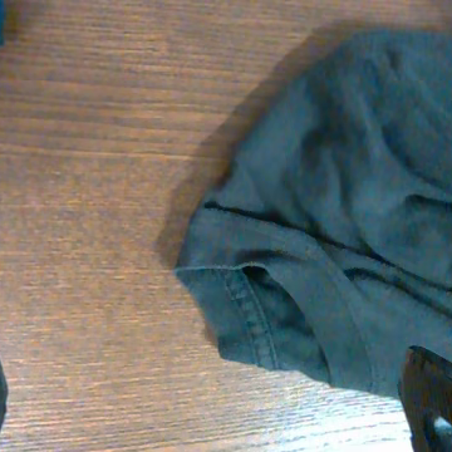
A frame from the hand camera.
Measured from the camera, the fabric @ 398,226 is 20.2 cm away.
The side offset from the fingertips to the fabric @ 398,226 works out to 9.6 cm right.
